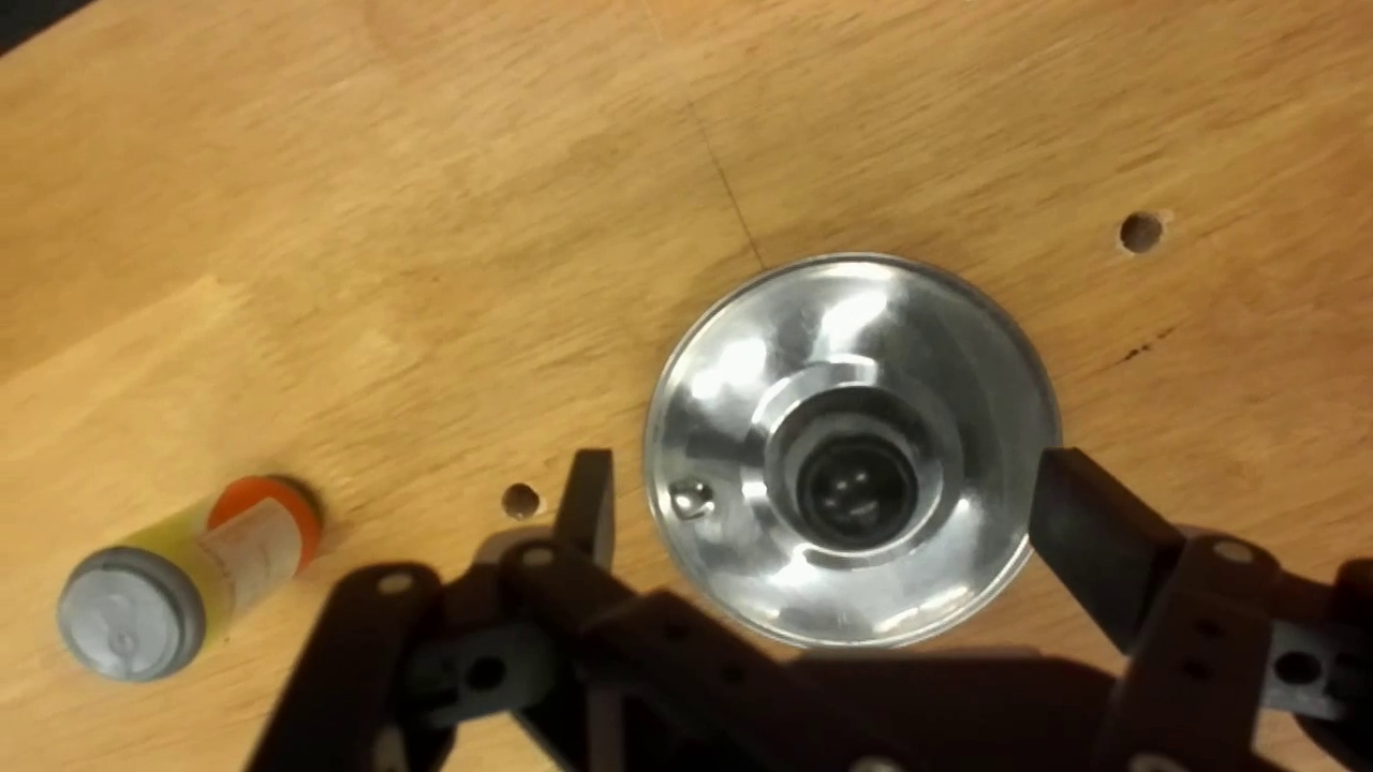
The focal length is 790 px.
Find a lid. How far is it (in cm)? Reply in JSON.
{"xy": [851, 430], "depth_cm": 16.3}
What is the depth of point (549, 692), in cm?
11.6
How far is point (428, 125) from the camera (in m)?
0.182
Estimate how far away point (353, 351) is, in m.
0.193
